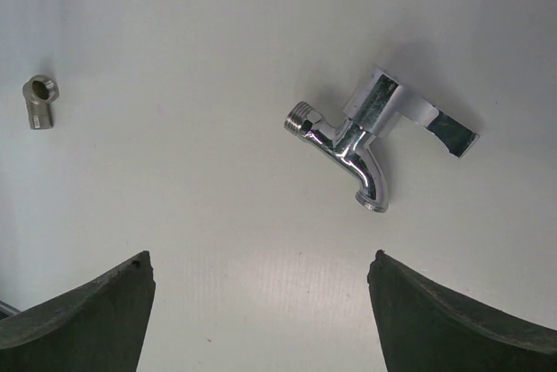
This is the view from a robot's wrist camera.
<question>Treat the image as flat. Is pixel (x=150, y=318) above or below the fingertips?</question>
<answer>Below.</answer>
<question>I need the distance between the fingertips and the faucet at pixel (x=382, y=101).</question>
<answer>Roughly 10.9 centimetres.</answer>
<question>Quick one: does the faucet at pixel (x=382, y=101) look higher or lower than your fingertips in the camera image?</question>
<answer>Higher.</answer>
